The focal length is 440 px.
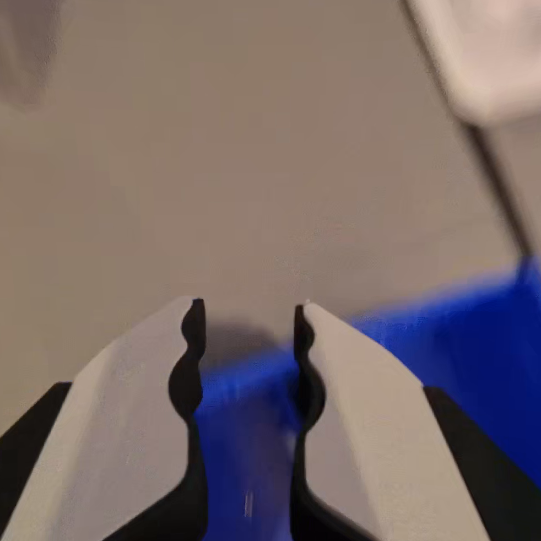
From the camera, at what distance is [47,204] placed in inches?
12.75

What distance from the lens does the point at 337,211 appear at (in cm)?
37.2

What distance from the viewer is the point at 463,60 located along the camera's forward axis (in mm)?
437

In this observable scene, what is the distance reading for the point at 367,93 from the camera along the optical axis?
0.41m

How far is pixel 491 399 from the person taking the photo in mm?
314

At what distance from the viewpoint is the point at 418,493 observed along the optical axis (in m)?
0.07

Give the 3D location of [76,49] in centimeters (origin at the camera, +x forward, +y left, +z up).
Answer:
(36.5, 14.9, 16.2)

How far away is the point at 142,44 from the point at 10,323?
0.785 feet

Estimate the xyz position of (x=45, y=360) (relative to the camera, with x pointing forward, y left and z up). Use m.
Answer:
(0.290, 0.154, -0.064)

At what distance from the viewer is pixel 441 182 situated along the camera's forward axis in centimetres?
40.1

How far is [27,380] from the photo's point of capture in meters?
0.28

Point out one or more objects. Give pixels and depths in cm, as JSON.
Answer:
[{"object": "bin", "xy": [483, 344], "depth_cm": 30.9}]
